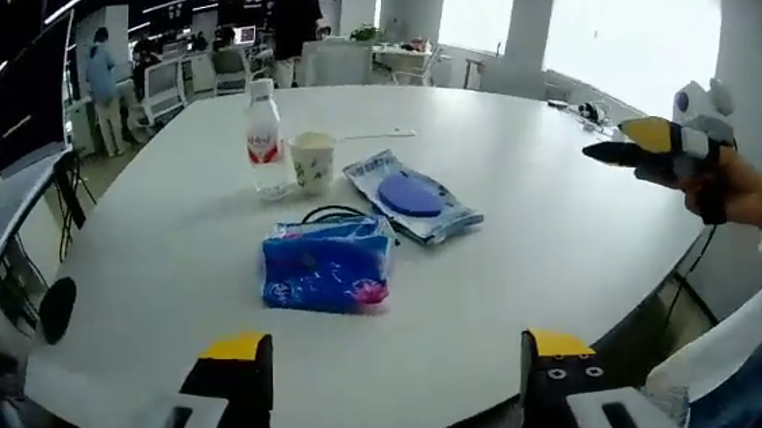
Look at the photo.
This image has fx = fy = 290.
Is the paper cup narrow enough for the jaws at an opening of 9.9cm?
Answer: Yes
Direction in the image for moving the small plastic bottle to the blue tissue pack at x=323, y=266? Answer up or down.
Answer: down
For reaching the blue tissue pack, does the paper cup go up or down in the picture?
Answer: down
